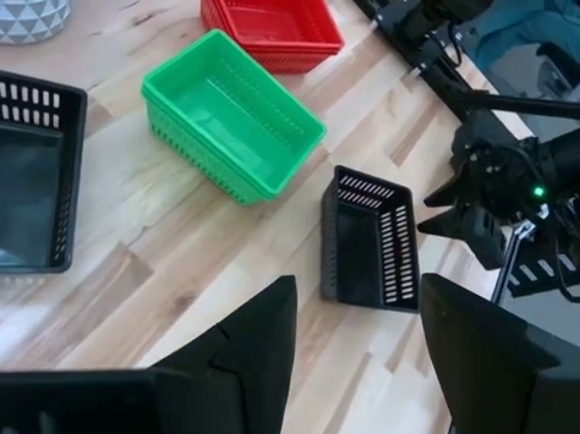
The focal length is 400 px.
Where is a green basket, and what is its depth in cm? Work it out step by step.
Pixel: (229, 117)
Edges: (190, 160), (268, 74)
Size in pixels = sqrt((268 - 190)**2 + (160 - 74)**2) = 116 px
Actual size ~ 12.2 cm
Depth = focal length * actual size / size in pixels = 400 * 12.2 / 116 = 42.1 cm
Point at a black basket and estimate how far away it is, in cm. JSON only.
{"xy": [6, 116], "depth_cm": 32.5}
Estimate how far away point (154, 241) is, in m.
0.366
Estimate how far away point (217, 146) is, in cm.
35.3
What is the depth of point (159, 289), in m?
0.354
